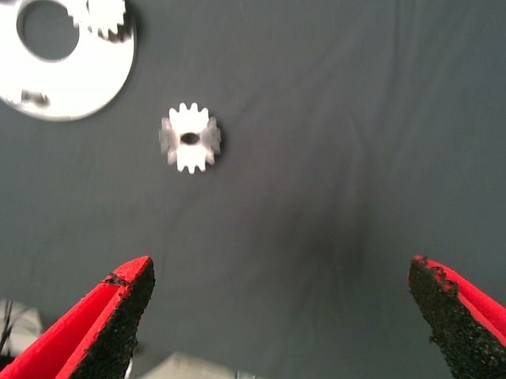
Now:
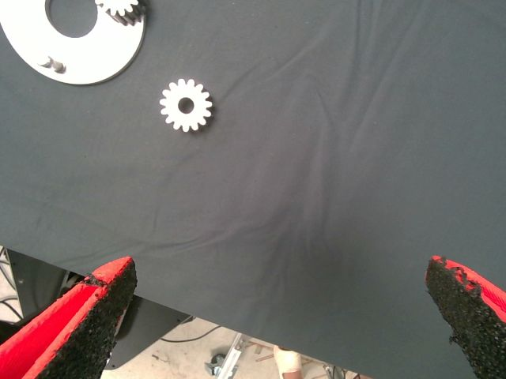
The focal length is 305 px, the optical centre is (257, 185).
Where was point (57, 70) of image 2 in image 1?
[38, 105]
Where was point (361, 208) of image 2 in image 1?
[403, 240]
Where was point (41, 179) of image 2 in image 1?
[31, 227]
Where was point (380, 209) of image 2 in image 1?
[426, 241]
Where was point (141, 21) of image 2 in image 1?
[131, 36]
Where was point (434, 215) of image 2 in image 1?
[491, 244]
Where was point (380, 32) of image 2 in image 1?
[424, 30]
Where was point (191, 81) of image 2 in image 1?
[194, 106]
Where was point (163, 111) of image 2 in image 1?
[164, 143]
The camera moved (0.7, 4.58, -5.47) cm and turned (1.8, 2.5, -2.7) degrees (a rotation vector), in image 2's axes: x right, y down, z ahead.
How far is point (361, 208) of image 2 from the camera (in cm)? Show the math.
Same point in image 1: (403, 240)
Lens distortion: small
Without the rotation = (403, 240) rotated by (-1.8, -2.5, 2.7) degrees = (385, 255)
Parallax in y = 255 - 208 = 47 px
Pixels from centre = 255 - 185 = 70 px
Depth = (focal length * move down - pixels from centre * move ahead) / parallax = (305 * 4.58 - 70 * (-5.47)) / 47 = (1396.9 - (-382.9)) / 47 = 1779.8 / 47 = 37.9 cm
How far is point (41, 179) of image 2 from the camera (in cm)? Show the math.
Same point in image 1: (31, 227)
Lens distortion: small
Without the rotation = (31, 227) rotated by (-1.8, -2.5, 2.7) degrees = (7, 227)
Parallax in y = 227 - 179 = 48 px
Pixels from centre = 227 - 185 = 42 px
Depth = (focal length * move down - pixels from centre * move ahead) / parallax = (305 * 4.58 - 42 * (-5.47)) / 48 = (1396.9 - (-229.74)) / 48 = 1626.64 / 48 = 33.9 cm
